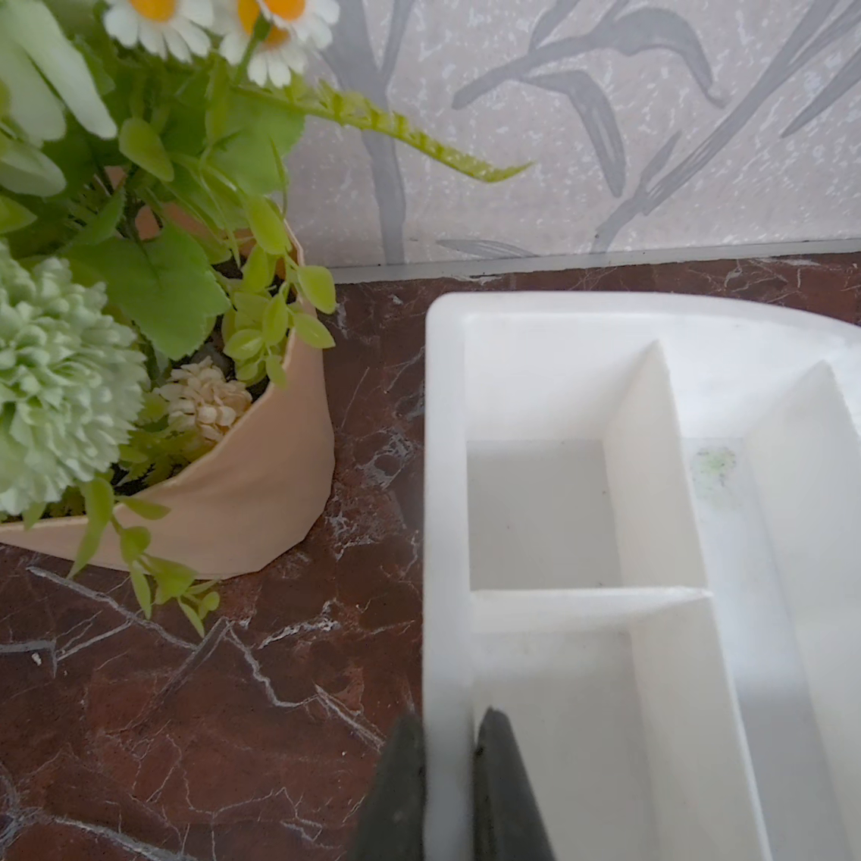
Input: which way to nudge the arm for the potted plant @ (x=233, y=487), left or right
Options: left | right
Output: left
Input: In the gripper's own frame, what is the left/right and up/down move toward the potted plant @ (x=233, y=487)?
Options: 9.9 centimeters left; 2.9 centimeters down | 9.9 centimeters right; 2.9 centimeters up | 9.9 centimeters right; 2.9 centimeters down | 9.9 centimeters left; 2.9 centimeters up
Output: 9.9 centimeters left; 2.9 centimeters down
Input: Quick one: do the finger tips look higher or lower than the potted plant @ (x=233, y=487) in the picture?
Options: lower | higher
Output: lower
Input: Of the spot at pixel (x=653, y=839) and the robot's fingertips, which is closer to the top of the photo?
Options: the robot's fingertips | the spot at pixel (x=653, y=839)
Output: the robot's fingertips
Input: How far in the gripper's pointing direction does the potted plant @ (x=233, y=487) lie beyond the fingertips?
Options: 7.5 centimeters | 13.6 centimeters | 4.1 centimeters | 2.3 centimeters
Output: 13.6 centimeters
